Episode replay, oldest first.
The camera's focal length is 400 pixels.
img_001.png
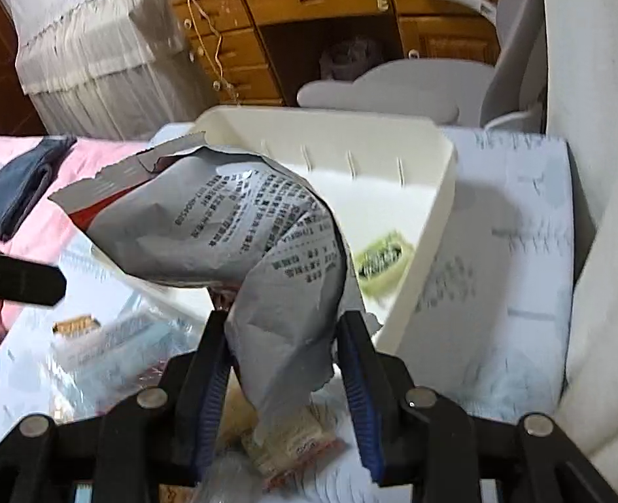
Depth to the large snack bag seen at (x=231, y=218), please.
Somewhere near 11.0 centimetres.
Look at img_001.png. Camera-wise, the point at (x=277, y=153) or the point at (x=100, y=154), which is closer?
It's the point at (x=277, y=153).
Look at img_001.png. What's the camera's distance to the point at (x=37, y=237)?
Depth: 85.4 centimetres.
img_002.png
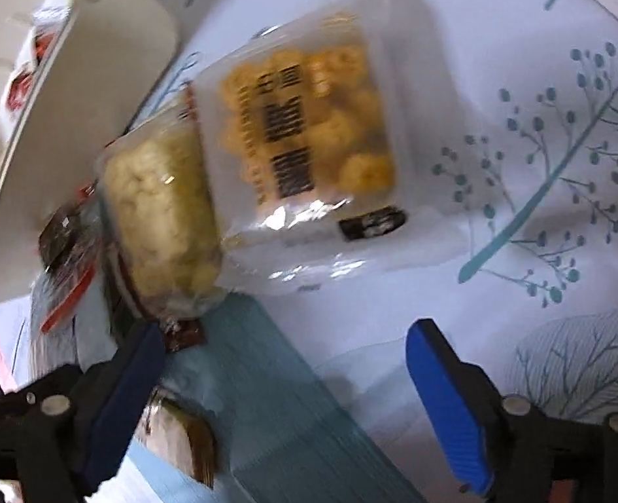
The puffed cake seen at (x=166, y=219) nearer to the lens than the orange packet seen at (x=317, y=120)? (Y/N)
N
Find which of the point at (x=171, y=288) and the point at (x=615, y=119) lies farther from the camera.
Probably the point at (x=171, y=288).
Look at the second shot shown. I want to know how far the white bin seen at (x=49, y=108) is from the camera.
I'd estimate 18.1 centimetres.
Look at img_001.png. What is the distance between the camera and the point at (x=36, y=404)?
Somewhere near 38.2 centimetres.
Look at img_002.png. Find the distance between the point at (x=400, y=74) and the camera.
The camera is 16.6 centimetres from the point at (x=400, y=74).
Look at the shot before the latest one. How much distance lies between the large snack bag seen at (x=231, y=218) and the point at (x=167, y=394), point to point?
Looks like 5.1 centimetres.
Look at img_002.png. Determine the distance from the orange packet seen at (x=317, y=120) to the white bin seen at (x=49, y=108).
Somewhere around 15.8 centimetres.
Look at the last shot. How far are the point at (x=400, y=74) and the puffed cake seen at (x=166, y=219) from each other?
~13.0 centimetres
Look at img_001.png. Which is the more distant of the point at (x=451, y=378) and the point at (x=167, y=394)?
That would be the point at (x=451, y=378).
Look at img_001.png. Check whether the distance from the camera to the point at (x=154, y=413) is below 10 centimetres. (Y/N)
Y
